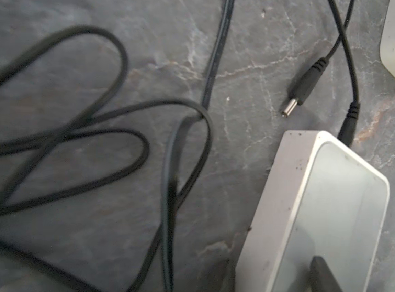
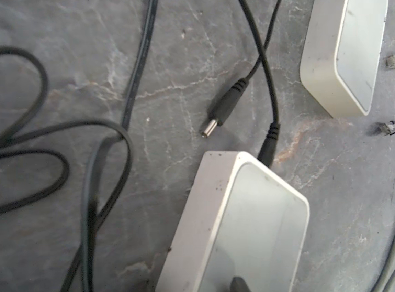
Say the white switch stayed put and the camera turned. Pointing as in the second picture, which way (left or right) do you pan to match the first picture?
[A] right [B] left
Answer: [B] left
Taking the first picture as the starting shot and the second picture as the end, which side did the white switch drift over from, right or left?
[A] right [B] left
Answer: [A] right
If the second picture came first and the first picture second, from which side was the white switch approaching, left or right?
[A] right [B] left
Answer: [B] left
